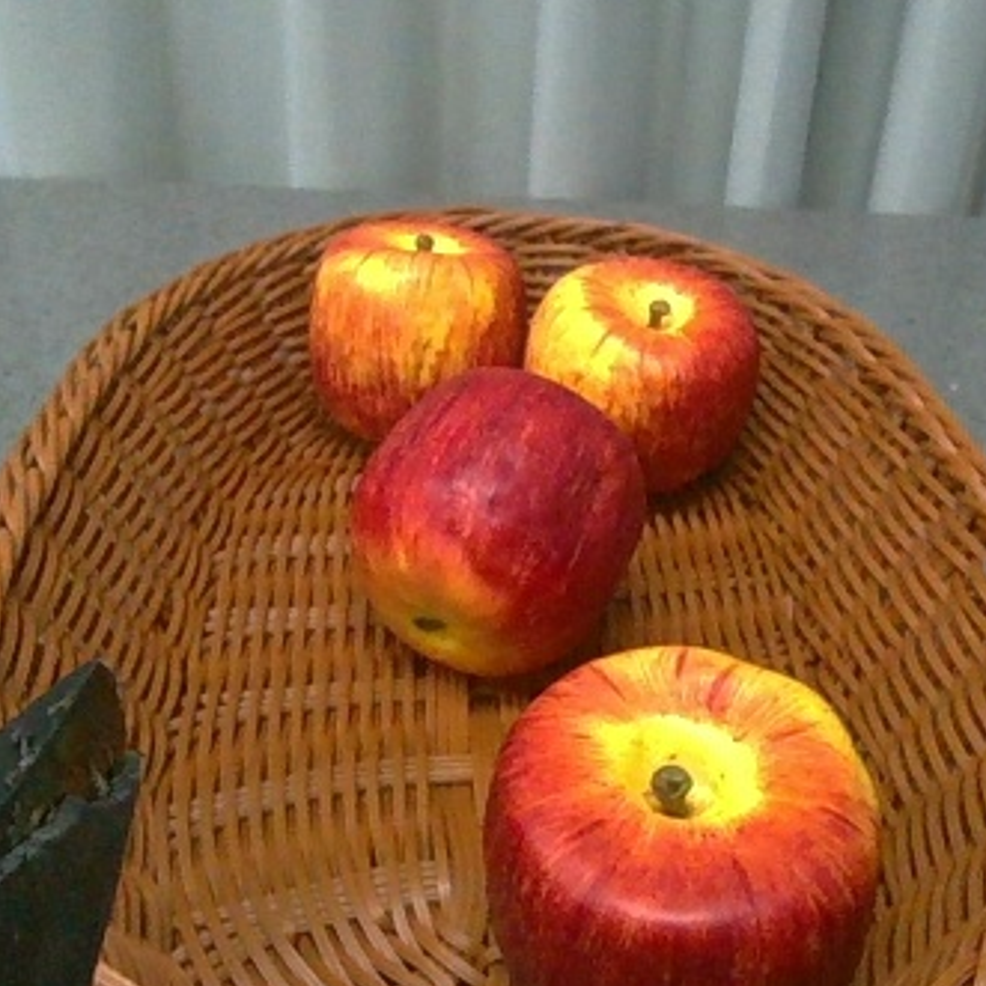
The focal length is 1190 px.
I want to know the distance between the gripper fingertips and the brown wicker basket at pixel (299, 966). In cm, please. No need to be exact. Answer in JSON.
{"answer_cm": 16}
